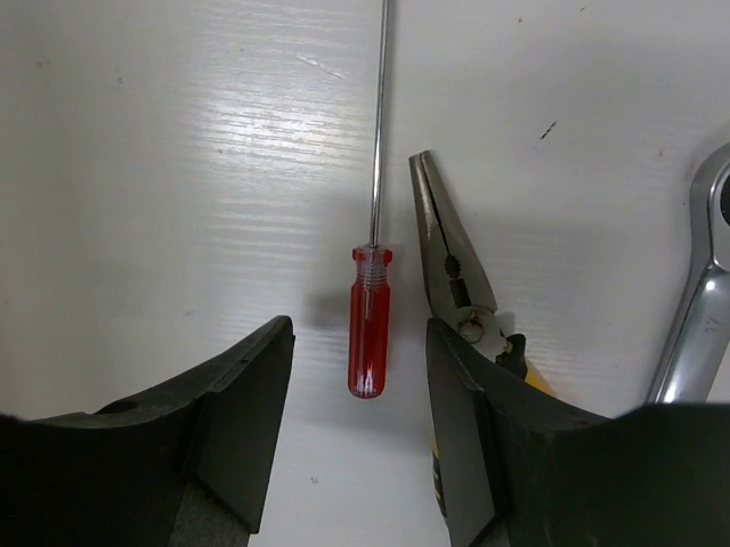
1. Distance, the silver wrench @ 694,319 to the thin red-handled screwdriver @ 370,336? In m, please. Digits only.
0.110
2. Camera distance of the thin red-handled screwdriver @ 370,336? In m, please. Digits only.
0.152
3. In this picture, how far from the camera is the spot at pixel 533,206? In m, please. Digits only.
0.146
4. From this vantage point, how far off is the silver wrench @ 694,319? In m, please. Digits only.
0.150
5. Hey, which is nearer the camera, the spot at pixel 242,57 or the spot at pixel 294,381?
spot at pixel 242,57
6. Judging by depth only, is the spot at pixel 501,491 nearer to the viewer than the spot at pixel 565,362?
Yep
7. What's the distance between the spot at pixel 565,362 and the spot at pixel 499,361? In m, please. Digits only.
0.028
